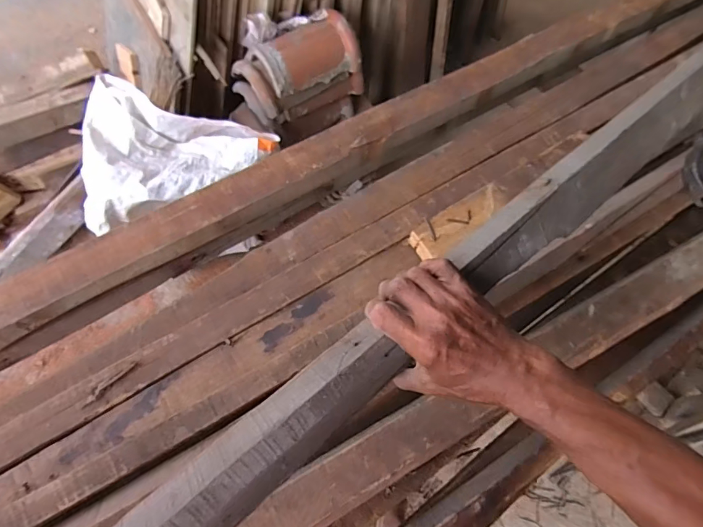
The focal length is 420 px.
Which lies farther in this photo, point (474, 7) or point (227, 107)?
point (474, 7)

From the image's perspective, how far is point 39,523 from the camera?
1.451 ft

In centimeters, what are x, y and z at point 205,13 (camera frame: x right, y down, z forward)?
(-41.2, -70.7, 117.6)

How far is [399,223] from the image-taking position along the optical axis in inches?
25.60

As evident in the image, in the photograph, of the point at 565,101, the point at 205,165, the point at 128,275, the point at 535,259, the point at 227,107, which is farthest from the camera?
the point at 227,107

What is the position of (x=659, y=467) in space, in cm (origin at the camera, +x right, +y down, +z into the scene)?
(21.2, 14.1, 29.0)

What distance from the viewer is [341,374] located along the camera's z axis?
345 mm

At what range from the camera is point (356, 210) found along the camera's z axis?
73.6 centimetres

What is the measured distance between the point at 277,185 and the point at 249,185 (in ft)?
0.147

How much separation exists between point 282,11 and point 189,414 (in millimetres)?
1181

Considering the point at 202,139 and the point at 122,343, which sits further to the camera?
the point at 202,139

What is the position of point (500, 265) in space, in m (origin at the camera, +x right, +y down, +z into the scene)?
(0.150, 0.002, 0.419)

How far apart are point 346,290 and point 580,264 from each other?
34.5 cm

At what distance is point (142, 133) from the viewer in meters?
1.099

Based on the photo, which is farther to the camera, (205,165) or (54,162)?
(54,162)

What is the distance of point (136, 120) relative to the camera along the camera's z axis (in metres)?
1.073

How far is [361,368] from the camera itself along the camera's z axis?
13.91 inches

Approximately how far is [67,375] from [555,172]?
69.5 centimetres

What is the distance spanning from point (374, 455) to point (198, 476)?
0.752ft

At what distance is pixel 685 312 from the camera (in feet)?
2.069

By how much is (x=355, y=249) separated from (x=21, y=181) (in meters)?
1.419

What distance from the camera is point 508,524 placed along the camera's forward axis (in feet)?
4.109

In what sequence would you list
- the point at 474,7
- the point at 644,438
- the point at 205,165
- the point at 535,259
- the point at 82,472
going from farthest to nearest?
the point at 474,7
the point at 205,165
the point at 535,259
the point at 82,472
the point at 644,438
